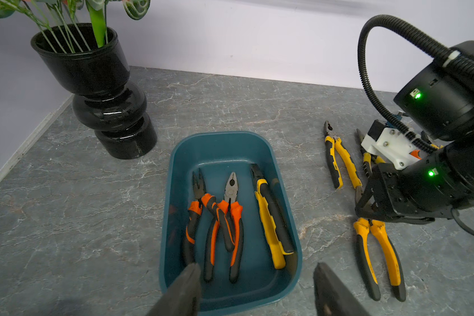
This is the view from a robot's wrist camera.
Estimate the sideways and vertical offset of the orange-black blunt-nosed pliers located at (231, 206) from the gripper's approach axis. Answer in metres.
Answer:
left 0.035, down 0.106
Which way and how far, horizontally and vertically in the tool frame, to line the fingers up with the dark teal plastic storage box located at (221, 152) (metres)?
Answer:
left 0.060, down 0.055
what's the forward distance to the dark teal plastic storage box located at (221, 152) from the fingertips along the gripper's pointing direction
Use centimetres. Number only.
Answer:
27.3
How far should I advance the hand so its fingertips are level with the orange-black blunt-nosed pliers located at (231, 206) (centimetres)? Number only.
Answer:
18.4
